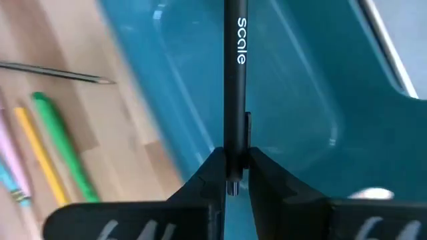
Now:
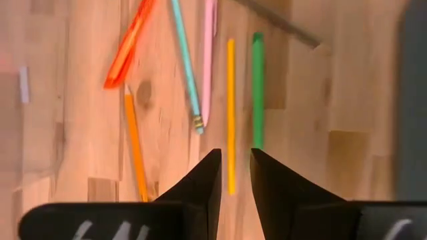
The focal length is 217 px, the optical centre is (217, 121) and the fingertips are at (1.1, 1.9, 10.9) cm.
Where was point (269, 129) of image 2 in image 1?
[93, 168]
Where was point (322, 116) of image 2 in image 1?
[132, 135]
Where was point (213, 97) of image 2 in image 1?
[26, 166]
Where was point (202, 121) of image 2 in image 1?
[23, 193]
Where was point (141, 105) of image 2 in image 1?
out of view
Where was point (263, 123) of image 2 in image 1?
[83, 166]
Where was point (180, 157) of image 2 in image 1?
[14, 231]
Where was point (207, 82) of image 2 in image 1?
[11, 155]
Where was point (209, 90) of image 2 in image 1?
[18, 162]
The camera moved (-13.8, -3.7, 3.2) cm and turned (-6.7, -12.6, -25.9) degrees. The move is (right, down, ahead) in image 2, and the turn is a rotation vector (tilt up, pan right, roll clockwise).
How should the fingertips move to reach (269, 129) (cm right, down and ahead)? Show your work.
Same point in image 1: (93, 168)
Lens distortion: small
Without the rotation = (93, 168) rotated by (6.7, 12.6, 25.9) degrees = (147, 97)
Disparity in x = 147 - 269 = -122 px
Pixels from centre = 147 - 217 = -70 px
Depth = (focal length × move right - pixels from centre × move ahead) / disparity = (217 × (-13.8) - (-70) × 3.2) / (-122) = (-2994.6 - (-224)) / (-122) = -2770.6 / (-122) = 22.7 cm
Right of the camera = (x - centre x) × depth / focal length = (269 - 217) × 22.7 / 217 = 5.4 cm
Down from the camera = (y - centre y) × depth / focal length = (129 - 121) × 22.7 / 217 = 0.8 cm
From the fingertips = (right, down, depth) - fingertips = (5.4, 0.8, 22.7) - (1.1, 1.9, 10.9) = (4.3, -1.1, 11.8) cm
Is that point where the fingertips would close? no
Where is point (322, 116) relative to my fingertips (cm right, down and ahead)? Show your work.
Same point in image 1: (132, 135)
Lens distortion: small
Without the rotation = (132, 135) rotated by (6.7, 12.6, 25.9) degrees = (189, 84)
Disparity in x = 189 - 322 = -133 px
Pixels from centre = 189 - 217 = -28 px
Depth = (focal length × move right - pixels from centre × move ahead) / disparity = (217 × (-13.8) - (-28) × 3.2) / (-133) = (-2994.6 - (-89.6)) / (-133) = -2905 / (-133) = 21.8 cm
Right of the camera = (x - centre x) × depth / focal length = (322 - 217) × 21.8 / 217 = 10.5 cm
Down from the camera = (y - centre y) × depth / focal length = (116 - 121) × 21.8 / 217 = -0.5 cm
From the fingertips = (right, down, depth) - fingertips = (10.5, -0.5, 21.8) - (1.1, 1.9, 10.9) = (9.4, -2.4, 10.9) cm
Is that point where the fingertips would close? no
